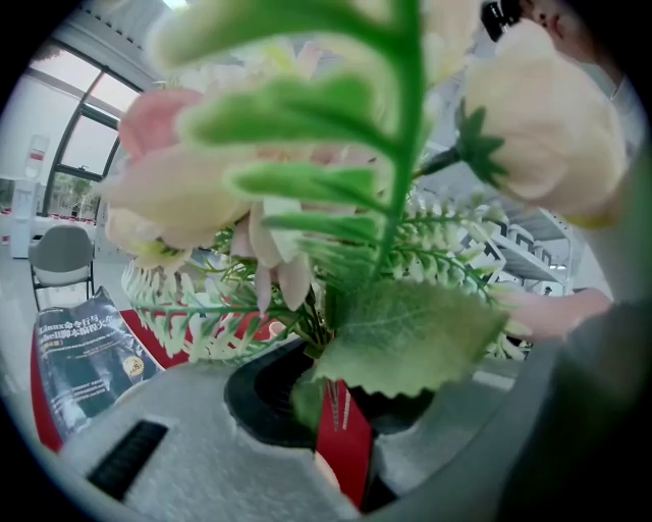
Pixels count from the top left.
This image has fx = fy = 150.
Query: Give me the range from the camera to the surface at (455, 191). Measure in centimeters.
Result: Roughly 99.0 cm from the viewpoint.
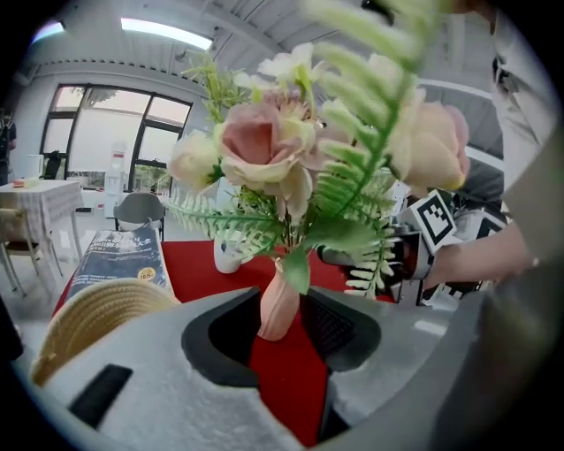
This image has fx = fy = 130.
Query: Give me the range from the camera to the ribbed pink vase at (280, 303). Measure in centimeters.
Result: Roughly 17.3 cm from the viewpoint.
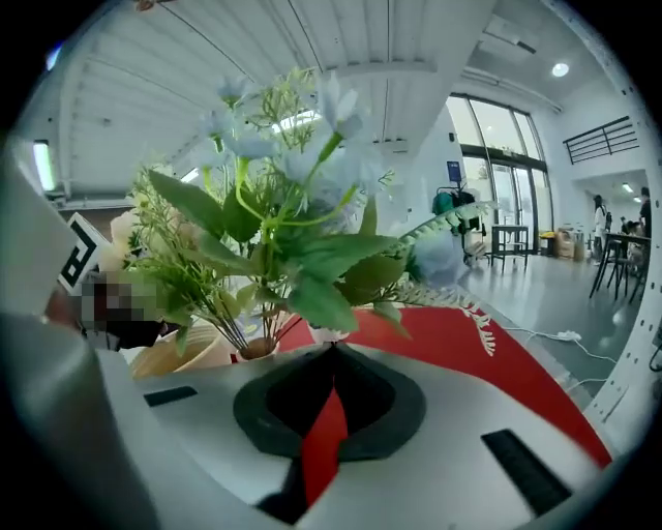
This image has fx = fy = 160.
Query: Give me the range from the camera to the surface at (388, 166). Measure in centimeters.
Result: Roughly 283.9 cm from the viewpoint.
